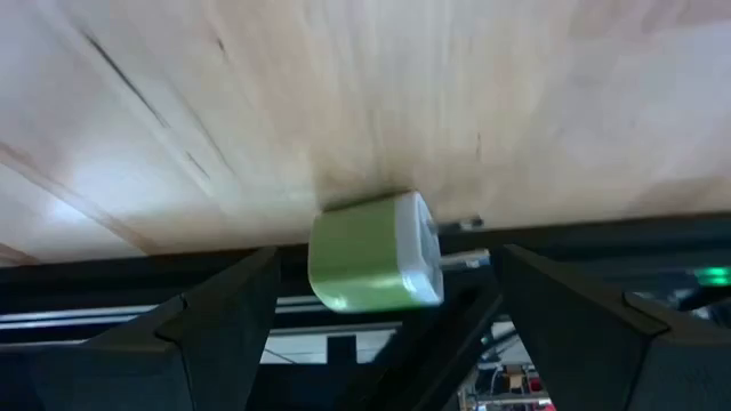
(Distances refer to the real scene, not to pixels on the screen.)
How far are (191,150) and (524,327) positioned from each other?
9.6cm

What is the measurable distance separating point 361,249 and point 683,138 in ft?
0.296

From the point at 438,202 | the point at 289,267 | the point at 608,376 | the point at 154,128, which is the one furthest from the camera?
the point at 289,267

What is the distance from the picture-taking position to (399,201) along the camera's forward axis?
109 millimetres

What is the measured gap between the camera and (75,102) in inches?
3.13

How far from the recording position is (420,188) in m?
0.114

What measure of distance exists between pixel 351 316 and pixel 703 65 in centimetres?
14.4

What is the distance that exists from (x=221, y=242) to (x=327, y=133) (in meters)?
0.076

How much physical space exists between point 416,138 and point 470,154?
17 millimetres

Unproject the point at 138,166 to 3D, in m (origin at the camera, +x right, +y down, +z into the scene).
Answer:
(-0.061, -0.010, 0.100)

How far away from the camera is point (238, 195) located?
0.376 ft

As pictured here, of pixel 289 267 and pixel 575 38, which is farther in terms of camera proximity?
pixel 289 267

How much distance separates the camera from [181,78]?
0.246 feet

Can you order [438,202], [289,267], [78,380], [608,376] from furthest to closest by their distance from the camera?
[289,267] → [438,202] → [608,376] → [78,380]

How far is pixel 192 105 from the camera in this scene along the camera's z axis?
0.267 feet

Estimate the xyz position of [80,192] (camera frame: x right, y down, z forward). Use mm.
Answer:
(-84, -3, 109)

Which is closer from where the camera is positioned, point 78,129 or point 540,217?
point 78,129

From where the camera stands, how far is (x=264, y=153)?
9.7 cm

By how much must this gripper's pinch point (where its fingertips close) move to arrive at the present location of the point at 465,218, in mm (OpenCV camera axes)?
(25, -13, 23)

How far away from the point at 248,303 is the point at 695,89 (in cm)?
11.0

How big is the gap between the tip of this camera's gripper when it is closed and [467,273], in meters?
0.035

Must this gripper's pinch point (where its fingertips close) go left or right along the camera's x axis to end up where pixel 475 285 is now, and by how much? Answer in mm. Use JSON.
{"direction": "right", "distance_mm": 29}

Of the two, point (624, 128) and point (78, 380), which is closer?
point (78, 380)

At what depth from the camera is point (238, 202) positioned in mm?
118

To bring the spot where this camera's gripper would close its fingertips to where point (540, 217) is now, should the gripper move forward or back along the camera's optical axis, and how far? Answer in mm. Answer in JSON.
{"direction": "forward", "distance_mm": 23}

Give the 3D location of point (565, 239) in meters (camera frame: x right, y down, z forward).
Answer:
(0.073, 0.013, 0.134)

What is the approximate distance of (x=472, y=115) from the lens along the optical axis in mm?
87
